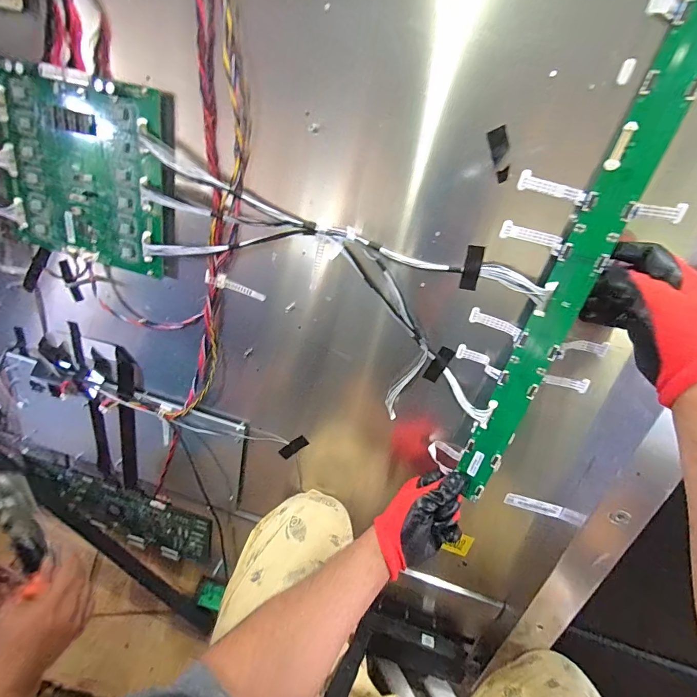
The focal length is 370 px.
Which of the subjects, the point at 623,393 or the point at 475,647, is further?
the point at 475,647

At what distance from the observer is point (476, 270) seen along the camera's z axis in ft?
1.357

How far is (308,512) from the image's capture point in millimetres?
531

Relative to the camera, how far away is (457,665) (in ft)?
2.207

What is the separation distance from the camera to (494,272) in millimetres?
402

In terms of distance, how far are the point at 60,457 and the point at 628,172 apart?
93.8cm

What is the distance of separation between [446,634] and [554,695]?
0.734 feet

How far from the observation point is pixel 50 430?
0.683 m

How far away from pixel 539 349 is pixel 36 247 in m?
0.682

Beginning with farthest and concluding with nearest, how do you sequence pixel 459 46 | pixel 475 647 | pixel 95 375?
pixel 459 46
pixel 475 647
pixel 95 375

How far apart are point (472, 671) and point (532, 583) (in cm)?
26.5

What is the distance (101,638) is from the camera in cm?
71.6

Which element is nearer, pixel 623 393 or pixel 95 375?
pixel 623 393

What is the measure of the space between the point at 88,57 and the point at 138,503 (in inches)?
27.01

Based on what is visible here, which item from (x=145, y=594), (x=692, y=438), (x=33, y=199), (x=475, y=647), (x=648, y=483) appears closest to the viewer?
(x=692, y=438)

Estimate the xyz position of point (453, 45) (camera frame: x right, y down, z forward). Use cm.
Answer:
(42.6, -122.4, 146.1)

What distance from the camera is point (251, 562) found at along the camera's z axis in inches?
19.96

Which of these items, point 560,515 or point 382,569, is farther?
point 560,515

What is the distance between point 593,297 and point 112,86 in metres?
0.572

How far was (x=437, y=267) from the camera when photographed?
420 millimetres

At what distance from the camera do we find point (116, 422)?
2.034 ft

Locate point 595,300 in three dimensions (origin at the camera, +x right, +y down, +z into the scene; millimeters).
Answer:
(264, -52, 391)

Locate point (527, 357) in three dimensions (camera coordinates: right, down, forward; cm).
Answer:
(20.1, 1.0, 41.5)
